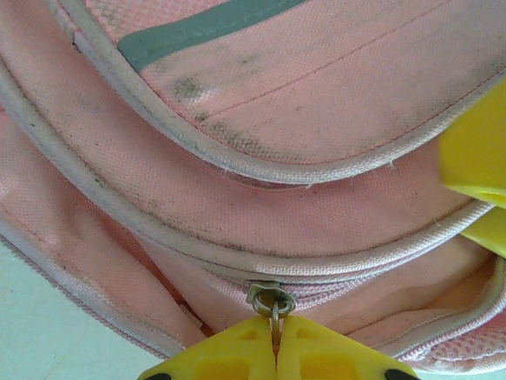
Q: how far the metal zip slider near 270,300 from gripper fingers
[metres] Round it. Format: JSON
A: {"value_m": 0.01}
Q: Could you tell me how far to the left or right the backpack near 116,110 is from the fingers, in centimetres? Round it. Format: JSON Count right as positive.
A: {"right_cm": -4}
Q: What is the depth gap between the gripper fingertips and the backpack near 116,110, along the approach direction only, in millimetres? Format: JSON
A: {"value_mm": 25}
